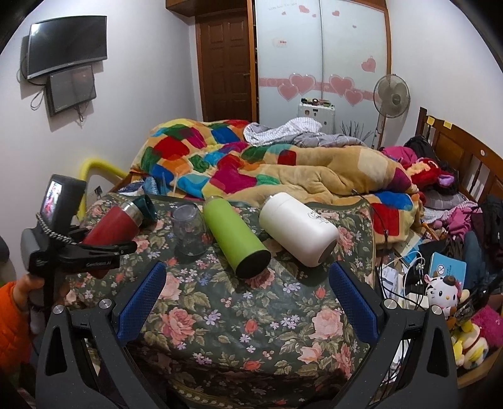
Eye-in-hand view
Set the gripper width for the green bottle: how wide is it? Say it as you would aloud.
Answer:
sixty-two millimetres
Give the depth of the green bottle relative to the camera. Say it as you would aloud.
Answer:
three hundred ten millimetres
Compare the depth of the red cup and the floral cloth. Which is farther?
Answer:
the floral cloth
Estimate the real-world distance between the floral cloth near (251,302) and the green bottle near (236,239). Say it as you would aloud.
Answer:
one hundred five millimetres
